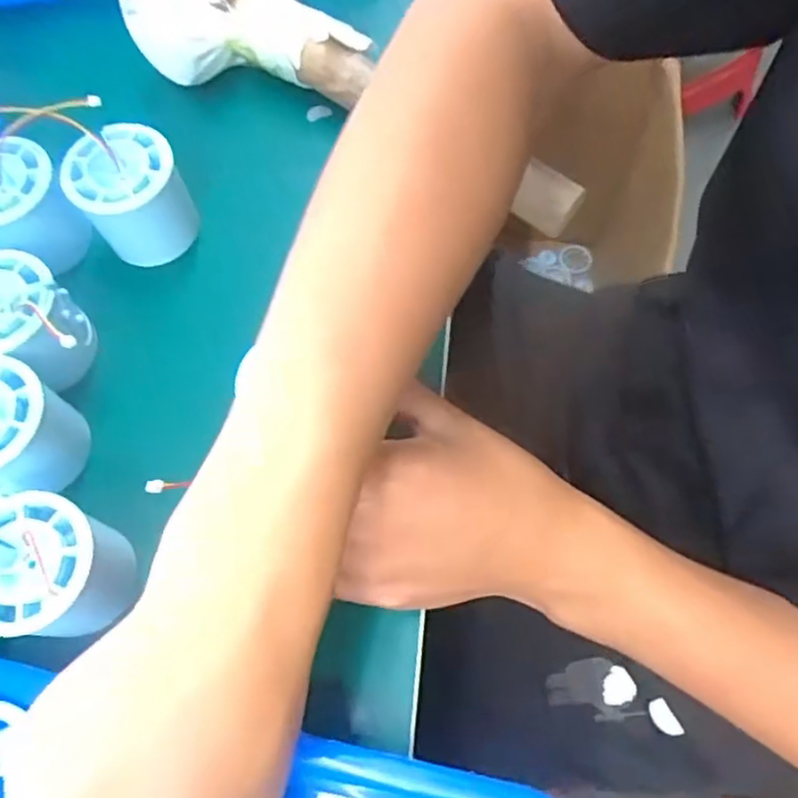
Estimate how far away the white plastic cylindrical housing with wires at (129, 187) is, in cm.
36.2
